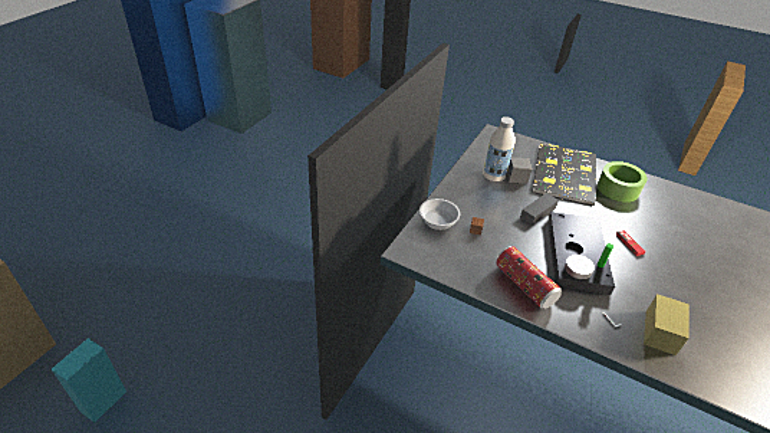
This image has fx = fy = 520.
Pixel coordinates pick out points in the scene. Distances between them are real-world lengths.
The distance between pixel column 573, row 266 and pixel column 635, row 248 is 19.5 cm.
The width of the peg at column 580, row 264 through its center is 5.3 cm.
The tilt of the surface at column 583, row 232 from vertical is 90 degrees.
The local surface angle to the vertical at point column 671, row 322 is 89 degrees.
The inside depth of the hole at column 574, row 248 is 1.2 cm.
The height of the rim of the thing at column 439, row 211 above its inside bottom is 2.0 cm.
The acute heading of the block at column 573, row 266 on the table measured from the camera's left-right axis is 81 degrees.
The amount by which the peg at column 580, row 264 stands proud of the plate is 1.5 cm.
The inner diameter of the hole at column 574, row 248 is 3.8 cm.
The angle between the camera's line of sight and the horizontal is 42 degrees.
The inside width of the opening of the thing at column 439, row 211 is 8.3 cm.
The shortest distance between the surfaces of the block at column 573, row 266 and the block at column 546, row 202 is 1.1 cm.
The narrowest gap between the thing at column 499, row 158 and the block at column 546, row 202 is 11.4 cm.
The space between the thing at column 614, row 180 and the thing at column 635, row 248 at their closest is 11.5 cm.
